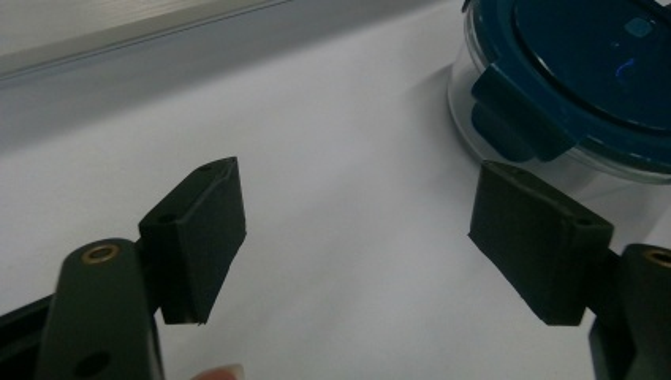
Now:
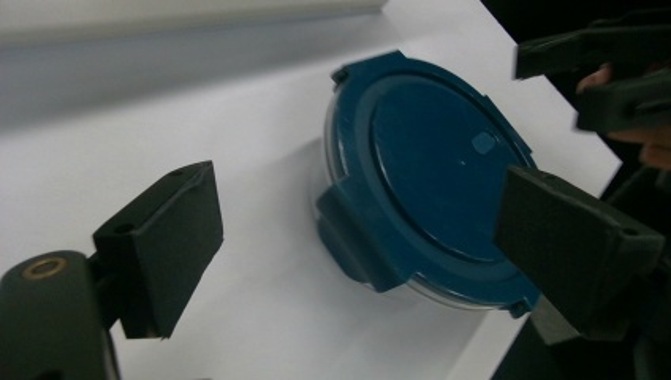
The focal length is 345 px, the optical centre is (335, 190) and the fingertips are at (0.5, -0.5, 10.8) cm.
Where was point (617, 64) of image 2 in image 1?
out of view
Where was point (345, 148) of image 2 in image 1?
[493, 35]
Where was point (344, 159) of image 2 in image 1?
[494, 44]
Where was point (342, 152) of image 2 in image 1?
[491, 39]
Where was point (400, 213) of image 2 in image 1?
[557, 93]
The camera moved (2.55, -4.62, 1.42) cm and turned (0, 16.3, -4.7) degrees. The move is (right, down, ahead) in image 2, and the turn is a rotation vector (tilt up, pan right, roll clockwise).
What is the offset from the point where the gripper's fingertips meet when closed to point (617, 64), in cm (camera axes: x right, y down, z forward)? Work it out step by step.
Same point in image 1: out of view, so can't triangulate
Estimated depth ≈ 21.7 cm
Right of the camera ≈ 18.0 cm
Down from the camera ≈ -8.0 cm
Offset = (right, down, depth) - fingertips = (18.0, -8.0, 21.7) - (0.5, -0.5, 10.8) = (17.5, -7.5, 10.9) cm
Would closing now pinch that exact spot? no
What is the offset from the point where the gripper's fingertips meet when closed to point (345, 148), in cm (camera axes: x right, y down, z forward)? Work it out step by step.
Same point in image 1: (493, 35)
Lens distortion: small
Without the rotation = (493, 35) rotated by (0, -16.3, 4.7) degrees = (396, 57)
Parallax in y = 57 - 148 = -91 px
Pixels from centre = 57 - 190 = -133 px
Depth = (focal length * move down - pixels from centre * move ahead) / parallax = (345 * (-4.62) - (-133) * 1.42) / (-91) = (-1593.9 - (-188.86)) / (-91) = -1405.04 / (-91) = 15.4 cm
Right of the camera = (x - centre x) * depth / focal length = (345 - 335) * 15.4 / 345 = 0.4 cm
Down from the camera = (y - centre y) * depth / focal length = (148 - 190) * 15.4 / 345 = -1.9 cm
Offset = (right, down, depth) - fingertips = (0.4, -1.9, 15.4) - (0.5, -0.5, 10.8) = (-0.1, -1.4, 4.6) cm
Would closing now pinch that exact spot? no
